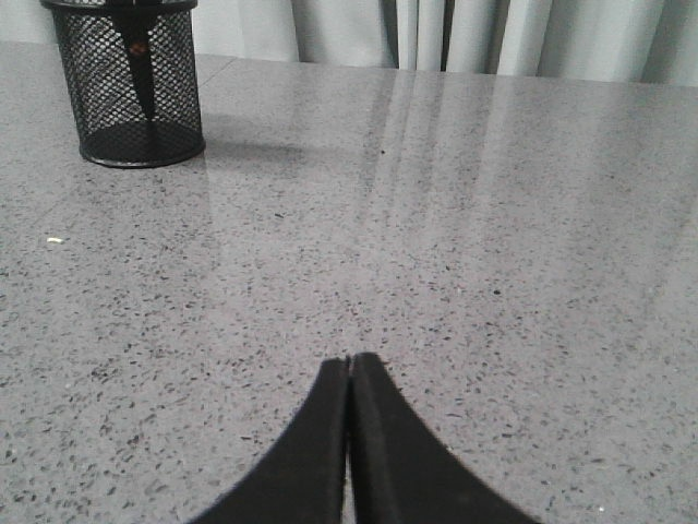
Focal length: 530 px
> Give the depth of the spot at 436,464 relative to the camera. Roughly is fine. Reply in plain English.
The spot at 436,464 appears at a camera distance of 0.07 metres.
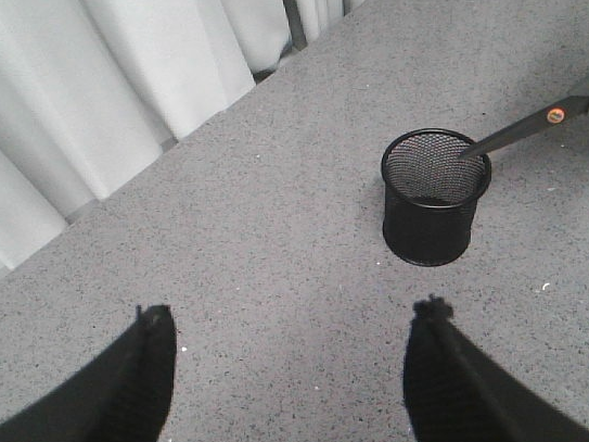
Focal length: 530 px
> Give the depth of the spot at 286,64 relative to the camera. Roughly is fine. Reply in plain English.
The spot at 286,64 appears at a camera distance of 0.69 metres.
